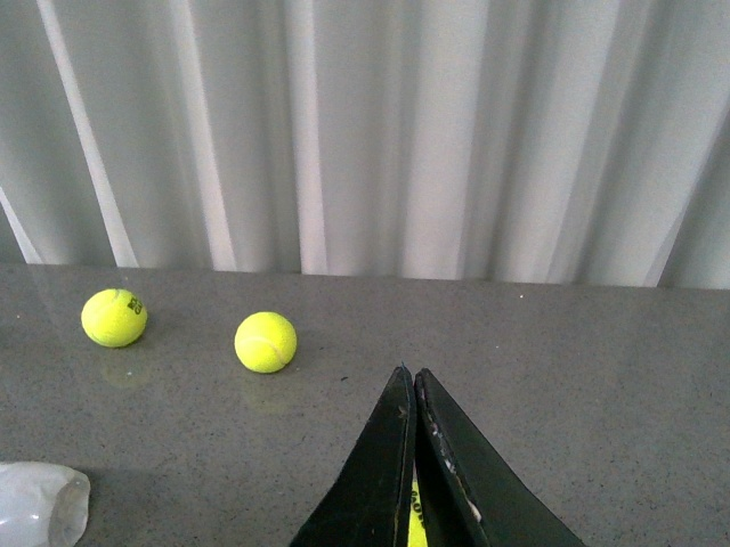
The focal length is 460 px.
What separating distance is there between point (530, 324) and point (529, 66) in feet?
1.080

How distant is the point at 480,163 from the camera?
61.9 centimetres

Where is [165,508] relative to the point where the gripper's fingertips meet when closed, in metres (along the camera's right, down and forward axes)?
(-0.173, 0.167, 0.271)

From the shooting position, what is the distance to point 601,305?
0.650 metres

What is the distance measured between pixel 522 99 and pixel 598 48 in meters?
0.098

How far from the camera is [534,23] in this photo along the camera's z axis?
536 millimetres

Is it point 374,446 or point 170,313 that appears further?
point 170,313

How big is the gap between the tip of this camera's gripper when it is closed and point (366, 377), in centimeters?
41.9

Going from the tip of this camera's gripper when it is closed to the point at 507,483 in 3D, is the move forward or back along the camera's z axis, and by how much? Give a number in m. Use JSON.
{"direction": "back", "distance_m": 0.034}

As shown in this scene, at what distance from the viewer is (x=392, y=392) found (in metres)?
0.088

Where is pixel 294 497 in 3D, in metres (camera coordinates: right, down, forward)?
(-0.060, 0.185, 0.383)

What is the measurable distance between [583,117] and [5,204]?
80.2cm

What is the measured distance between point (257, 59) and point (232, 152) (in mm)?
121

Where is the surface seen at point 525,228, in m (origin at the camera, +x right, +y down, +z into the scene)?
(0.235, -0.075, 0.669)

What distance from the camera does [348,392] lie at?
48.8 centimetres

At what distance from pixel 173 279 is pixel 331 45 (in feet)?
1.308

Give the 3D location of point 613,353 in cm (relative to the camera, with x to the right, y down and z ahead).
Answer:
(30.5, 9.2, 55.7)

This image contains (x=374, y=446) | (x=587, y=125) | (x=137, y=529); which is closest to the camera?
(x=374, y=446)

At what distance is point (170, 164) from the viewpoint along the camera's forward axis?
651mm

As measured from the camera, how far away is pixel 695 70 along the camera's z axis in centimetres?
54.7

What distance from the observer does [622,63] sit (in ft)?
1.790

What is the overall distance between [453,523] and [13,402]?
555 mm

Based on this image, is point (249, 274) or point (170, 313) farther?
point (249, 274)

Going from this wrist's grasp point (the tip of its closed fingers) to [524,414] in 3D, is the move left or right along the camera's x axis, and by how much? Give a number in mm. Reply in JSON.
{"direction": "right", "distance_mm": 156}

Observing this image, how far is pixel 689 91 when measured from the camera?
22.02 inches

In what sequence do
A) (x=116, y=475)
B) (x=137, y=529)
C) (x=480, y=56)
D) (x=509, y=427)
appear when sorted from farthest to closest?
(x=480, y=56)
(x=509, y=427)
(x=116, y=475)
(x=137, y=529)

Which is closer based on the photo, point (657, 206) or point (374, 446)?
point (374, 446)
